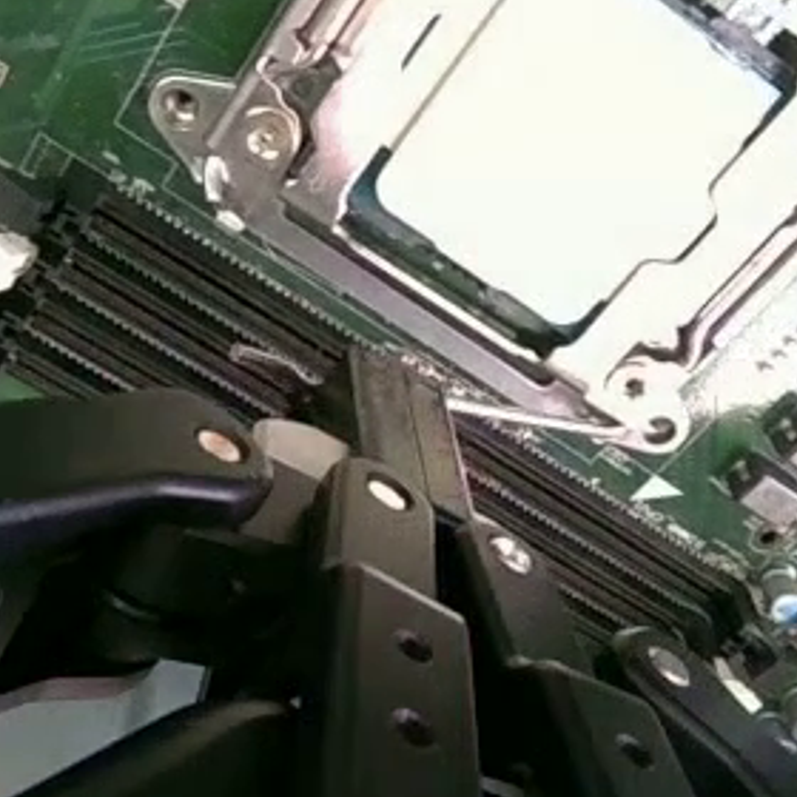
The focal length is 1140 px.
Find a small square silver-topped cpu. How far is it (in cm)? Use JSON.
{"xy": [559, 169], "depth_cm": 15.9}
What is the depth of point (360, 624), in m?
0.091
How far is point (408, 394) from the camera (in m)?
0.150
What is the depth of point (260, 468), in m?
0.114
